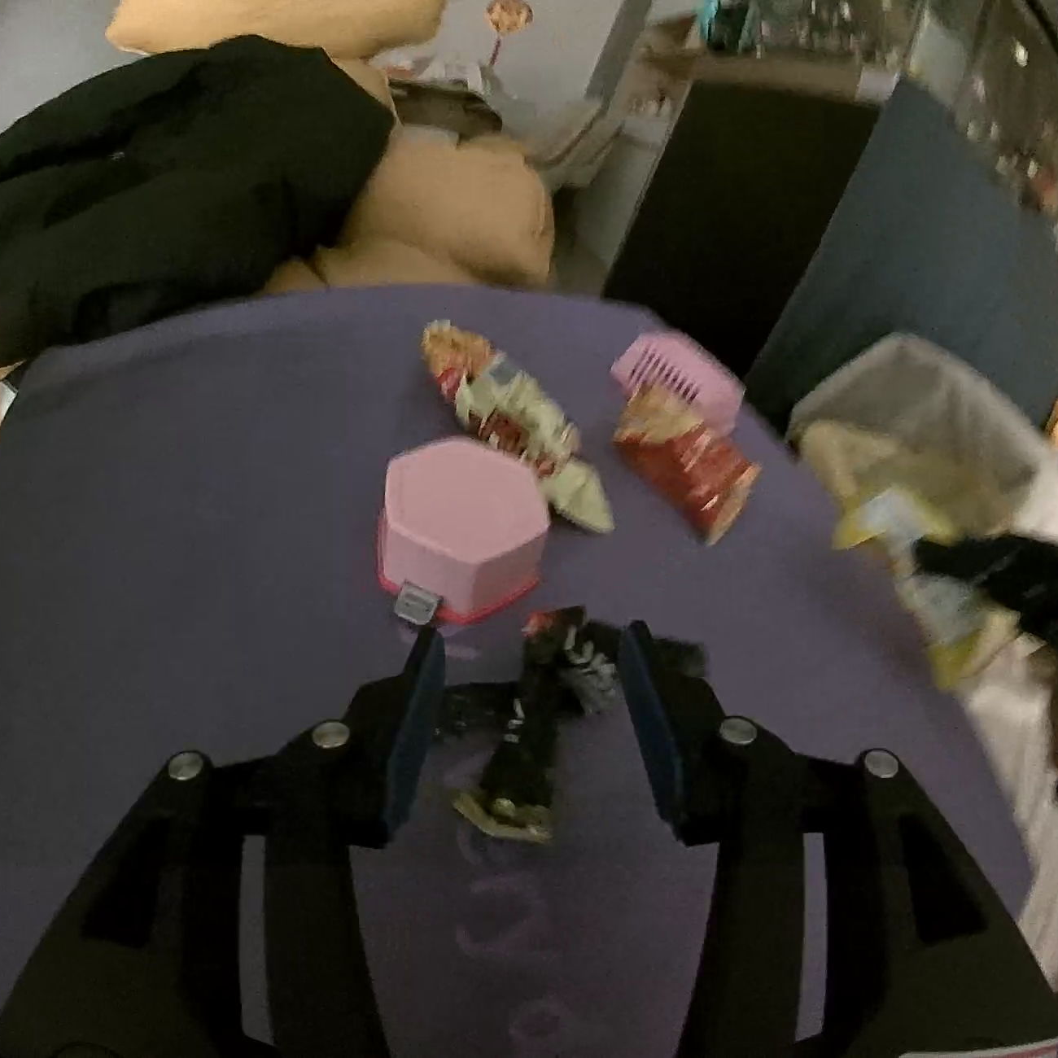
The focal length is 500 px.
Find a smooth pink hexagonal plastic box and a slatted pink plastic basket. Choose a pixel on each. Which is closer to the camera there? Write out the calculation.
Smooth pink hexagonal plastic box: pixel (462, 522), depth ≈ 16.9 cm
Slatted pink plastic basket: pixel (678, 383), depth ≈ 29.7 cm
Compare the depths: 16.9 < 29.7
Closer to the camera: smooth pink hexagonal plastic box
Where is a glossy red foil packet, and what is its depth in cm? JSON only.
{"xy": [690, 465], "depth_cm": 24.3}
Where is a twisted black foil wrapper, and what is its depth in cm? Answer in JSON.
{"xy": [535, 733], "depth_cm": 13.3}
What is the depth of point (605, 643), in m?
0.160
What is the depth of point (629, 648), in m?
0.110
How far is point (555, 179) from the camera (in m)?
1.775
